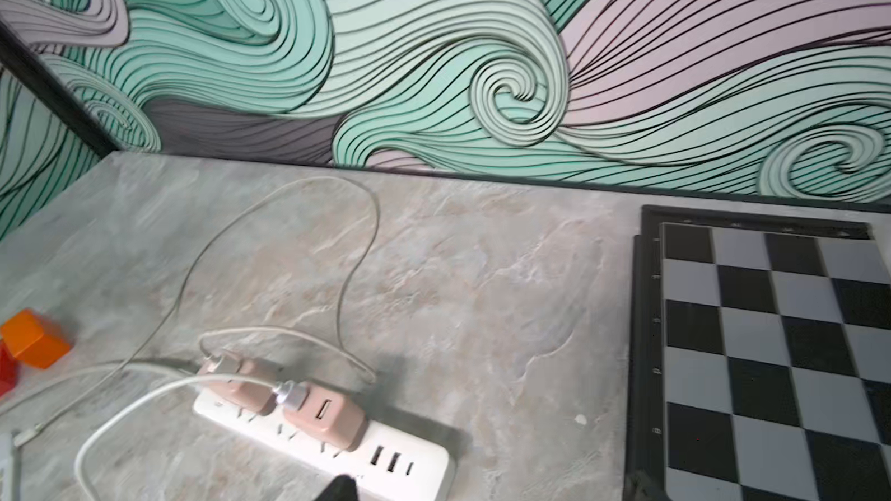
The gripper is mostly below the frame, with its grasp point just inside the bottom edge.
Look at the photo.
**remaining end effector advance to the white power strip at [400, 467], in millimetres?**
120 mm

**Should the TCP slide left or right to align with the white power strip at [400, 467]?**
left

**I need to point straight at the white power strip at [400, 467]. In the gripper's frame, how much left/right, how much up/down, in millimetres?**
left by 60 mm, down by 141 mm

